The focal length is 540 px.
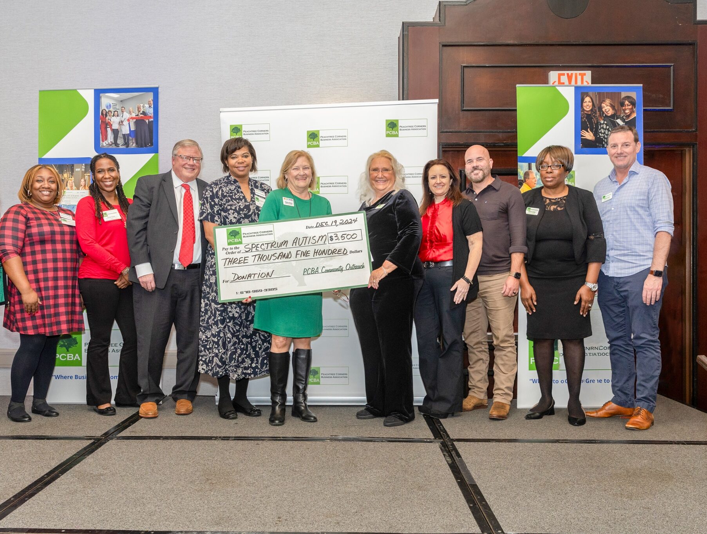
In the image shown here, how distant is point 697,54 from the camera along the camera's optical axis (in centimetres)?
378

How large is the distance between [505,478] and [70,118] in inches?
146

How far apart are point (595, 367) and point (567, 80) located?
6.49 ft

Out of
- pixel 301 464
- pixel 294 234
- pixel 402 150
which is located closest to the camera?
pixel 301 464

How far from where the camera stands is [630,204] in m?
3.07

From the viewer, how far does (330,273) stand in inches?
117

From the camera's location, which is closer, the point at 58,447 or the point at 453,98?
the point at 58,447

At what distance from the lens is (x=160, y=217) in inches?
127

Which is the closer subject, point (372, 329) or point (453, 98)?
point (372, 329)

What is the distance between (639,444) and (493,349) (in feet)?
4.04

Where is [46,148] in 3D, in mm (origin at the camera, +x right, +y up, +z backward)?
(-2233, 862, -3908)

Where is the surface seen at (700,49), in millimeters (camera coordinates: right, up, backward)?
(2442, 1528, -3781)

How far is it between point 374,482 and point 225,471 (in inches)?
26.0

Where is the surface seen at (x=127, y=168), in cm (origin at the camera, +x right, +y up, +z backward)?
(-166, 72, -395)

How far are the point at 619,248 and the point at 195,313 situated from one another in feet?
8.32

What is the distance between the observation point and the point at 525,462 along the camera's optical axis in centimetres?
249

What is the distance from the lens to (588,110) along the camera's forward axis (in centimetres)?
348

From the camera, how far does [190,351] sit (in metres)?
3.30

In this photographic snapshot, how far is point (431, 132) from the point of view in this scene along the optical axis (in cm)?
351

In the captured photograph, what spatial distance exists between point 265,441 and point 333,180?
1.72m

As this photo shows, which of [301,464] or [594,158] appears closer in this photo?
[301,464]

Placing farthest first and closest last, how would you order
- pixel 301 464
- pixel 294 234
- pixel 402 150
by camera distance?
pixel 402 150 > pixel 294 234 > pixel 301 464

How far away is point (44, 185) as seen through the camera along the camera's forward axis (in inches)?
127
